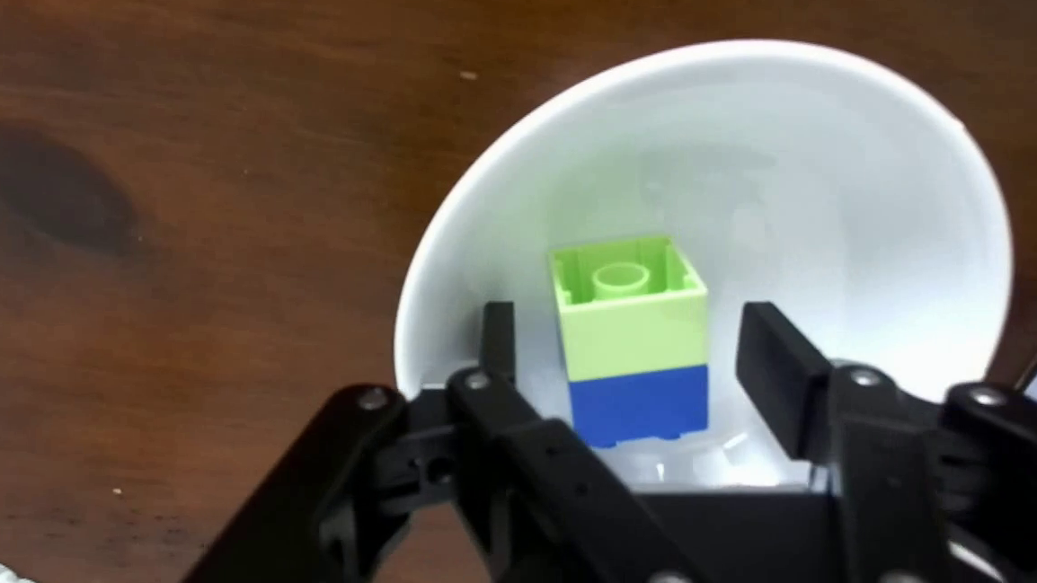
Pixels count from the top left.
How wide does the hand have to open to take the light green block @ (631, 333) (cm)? The light green block @ (631, 333): about 3 centimeters.
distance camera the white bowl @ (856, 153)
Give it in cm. It's about 14 centimeters away.
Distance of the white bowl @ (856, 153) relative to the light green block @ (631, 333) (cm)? That's roughly 6 centimeters.
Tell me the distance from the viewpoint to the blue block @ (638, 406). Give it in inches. 6 inches, roughly.
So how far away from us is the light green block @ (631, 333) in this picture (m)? Depth: 0.14 meters.
